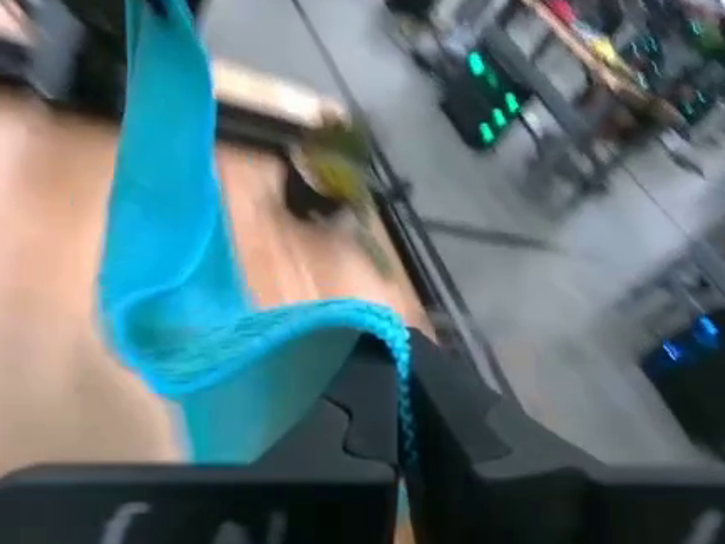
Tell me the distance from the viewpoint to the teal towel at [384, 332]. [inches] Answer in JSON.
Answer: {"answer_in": 3.8}
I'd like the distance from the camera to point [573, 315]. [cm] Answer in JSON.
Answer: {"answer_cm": 311.6}
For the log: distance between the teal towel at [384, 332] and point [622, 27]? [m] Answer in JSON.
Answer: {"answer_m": 5.414}
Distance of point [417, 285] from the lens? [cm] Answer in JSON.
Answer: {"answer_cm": 68.9}
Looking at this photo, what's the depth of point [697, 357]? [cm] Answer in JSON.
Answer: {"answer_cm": 290.9}
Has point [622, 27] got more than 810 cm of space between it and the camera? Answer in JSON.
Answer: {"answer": false}
